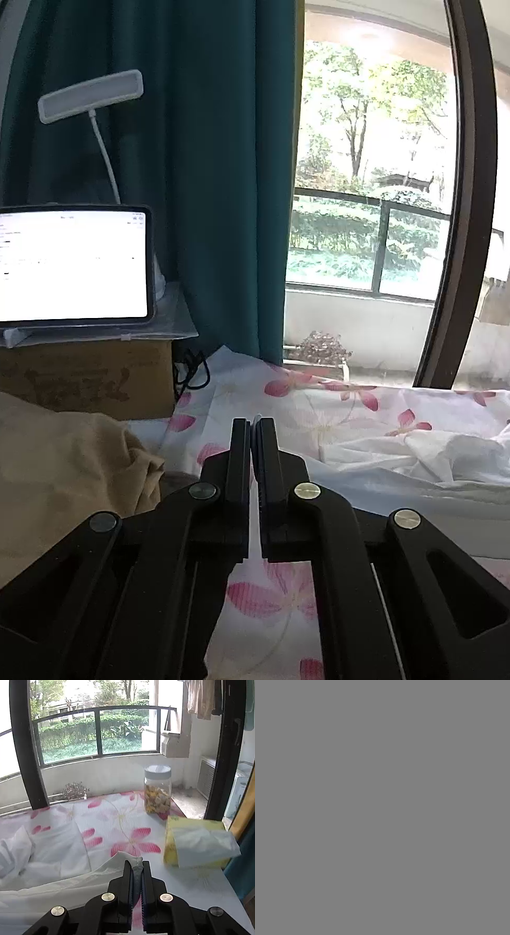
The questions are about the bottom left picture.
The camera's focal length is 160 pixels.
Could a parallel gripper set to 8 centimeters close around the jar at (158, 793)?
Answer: Yes.
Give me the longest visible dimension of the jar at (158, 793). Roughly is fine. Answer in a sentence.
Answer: In real life, the jar at (158, 793) is about 12 centimeters long.
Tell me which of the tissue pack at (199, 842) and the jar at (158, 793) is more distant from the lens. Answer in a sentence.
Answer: Measured from the camera, the farther of the tissue pack at (199, 842) and the jar at (158, 793) is the jar.
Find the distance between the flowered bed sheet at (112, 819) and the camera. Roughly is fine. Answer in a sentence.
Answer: The flowered bed sheet at (112, 819) appears at a camera distance of 39 centimeters.
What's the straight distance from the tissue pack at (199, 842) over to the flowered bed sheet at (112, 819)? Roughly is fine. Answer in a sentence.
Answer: In the real scene, the tissue pack at (199, 842) and the flowered bed sheet at (112, 819) are separated by 22 centimeters, point to point.
